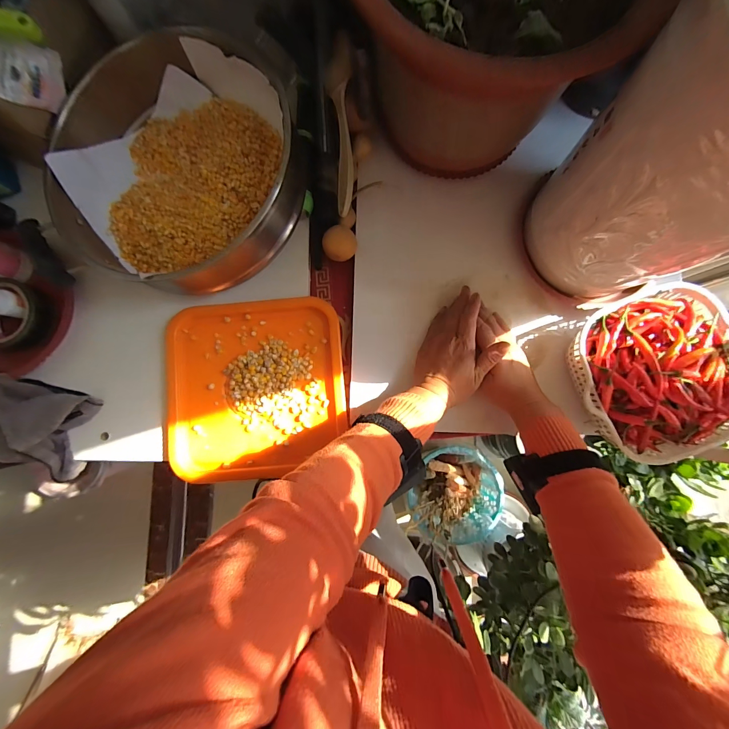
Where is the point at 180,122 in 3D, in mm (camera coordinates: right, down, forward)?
(-265, -350, 473)

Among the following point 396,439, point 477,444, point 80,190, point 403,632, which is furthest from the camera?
point 477,444

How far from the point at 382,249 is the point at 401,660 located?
0.448 metres

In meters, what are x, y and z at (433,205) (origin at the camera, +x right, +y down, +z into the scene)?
(0.099, -0.226, 0.466)

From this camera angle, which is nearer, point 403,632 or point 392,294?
point 403,632

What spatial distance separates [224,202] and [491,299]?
38.5 cm

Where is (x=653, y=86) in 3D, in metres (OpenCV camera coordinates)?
(0.218, -0.209, 0.246)

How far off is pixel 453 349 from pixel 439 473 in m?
0.788

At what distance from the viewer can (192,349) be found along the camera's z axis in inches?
18.00

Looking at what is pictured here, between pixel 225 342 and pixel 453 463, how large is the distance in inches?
33.70

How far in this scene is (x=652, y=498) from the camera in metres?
0.487

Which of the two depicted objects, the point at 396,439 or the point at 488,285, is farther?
the point at 488,285

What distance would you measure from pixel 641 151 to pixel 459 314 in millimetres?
217

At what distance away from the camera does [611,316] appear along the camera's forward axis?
0.406 meters

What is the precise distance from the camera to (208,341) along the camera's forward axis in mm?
461

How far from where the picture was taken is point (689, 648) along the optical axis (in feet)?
0.698

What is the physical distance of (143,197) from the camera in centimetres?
45.3

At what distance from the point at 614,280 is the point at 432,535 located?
83.7 centimetres

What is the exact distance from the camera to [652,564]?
10.14 inches

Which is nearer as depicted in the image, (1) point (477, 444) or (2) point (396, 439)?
(2) point (396, 439)

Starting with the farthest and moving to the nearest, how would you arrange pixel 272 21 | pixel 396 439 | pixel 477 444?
pixel 477 444
pixel 272 21
pixel 396 439

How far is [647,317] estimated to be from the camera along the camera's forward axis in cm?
38.9

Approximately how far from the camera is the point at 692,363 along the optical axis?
36.6cm
